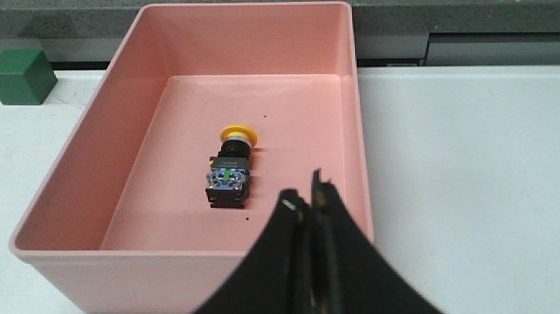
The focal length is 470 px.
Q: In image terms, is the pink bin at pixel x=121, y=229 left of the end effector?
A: yes
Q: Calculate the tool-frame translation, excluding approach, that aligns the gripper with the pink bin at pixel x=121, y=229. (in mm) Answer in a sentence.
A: In the tool frame, pointing the fingers straight at the pink bin at pixel x=121, y=229 calls for a shift of 169mm left and 194mm down.
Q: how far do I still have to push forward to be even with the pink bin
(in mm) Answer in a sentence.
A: Along the gripper's pointing direction, the pink bin lies ahead of the fingertips by 259mm.
